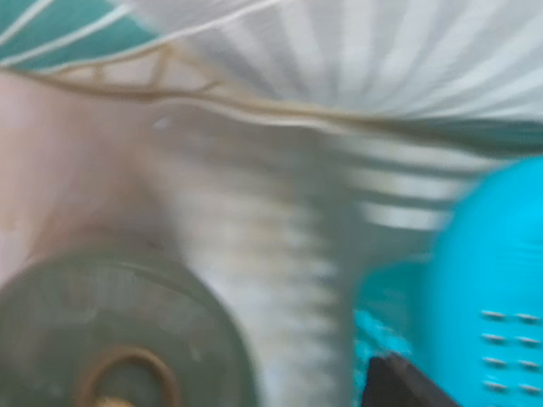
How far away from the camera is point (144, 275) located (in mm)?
115

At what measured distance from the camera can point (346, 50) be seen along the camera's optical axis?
11.0cm

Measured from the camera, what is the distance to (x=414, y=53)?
114mm

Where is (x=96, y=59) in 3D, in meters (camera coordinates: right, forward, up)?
(-0.039, 0.100, 0.030)

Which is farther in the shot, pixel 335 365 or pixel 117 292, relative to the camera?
pixel 335 365

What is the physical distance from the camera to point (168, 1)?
3.55 inches

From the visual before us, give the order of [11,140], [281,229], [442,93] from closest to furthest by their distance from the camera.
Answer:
1. [442,93]
2. [11,140]
3. [281,229]

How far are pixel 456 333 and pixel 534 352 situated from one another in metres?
0.158

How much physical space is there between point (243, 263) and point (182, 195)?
36mm

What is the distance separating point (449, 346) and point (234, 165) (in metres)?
0.113

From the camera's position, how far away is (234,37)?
0.102m

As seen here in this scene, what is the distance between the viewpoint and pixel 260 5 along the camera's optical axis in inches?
3.78

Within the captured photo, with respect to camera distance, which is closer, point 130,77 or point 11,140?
point 130,77

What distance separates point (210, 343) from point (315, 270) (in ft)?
0.343

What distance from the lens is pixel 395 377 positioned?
10.2 centimetres

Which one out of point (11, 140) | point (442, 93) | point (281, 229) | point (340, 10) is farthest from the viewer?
point (281, 229)

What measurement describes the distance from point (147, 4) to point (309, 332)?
6.29 inches

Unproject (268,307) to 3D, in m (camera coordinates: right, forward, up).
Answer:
(-0.003, 0.213, -0.039)

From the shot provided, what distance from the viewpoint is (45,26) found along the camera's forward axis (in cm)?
8.8

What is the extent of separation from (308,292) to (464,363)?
0.103 metres

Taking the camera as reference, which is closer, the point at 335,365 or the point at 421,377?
the point at 421,377

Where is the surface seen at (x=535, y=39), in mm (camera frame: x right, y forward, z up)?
(54, 115, 34)

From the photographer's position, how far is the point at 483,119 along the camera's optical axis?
0.137m
